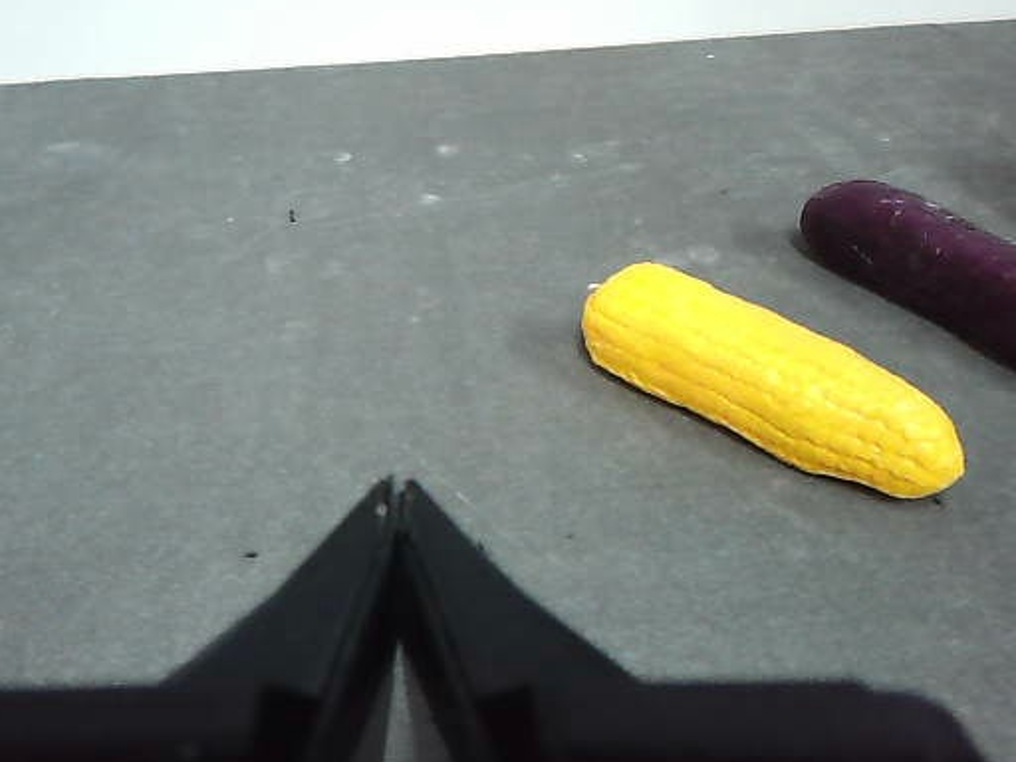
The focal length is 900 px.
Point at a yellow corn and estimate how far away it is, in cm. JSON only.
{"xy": [695, 346], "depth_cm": 31.4}
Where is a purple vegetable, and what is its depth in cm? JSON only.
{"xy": [872, 233], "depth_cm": 38.6}
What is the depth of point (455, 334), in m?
0.381
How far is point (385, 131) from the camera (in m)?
0.582
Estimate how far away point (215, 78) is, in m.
0.691
